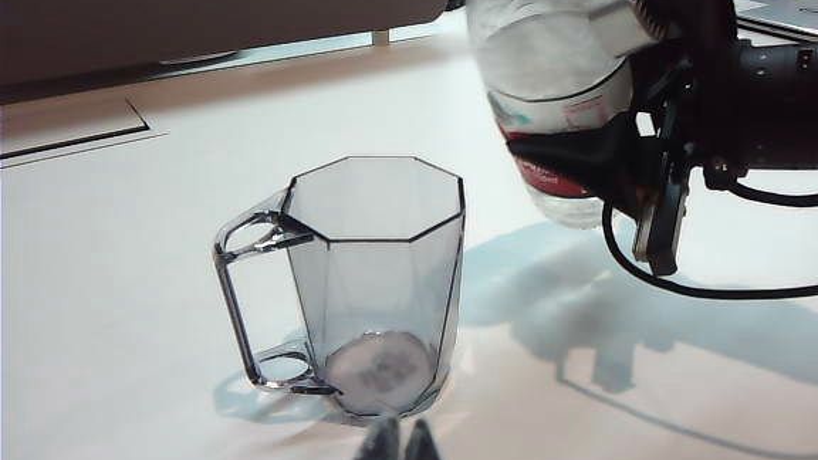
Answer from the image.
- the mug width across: 100 mm
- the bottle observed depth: 295 mm
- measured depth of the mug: 319 mm
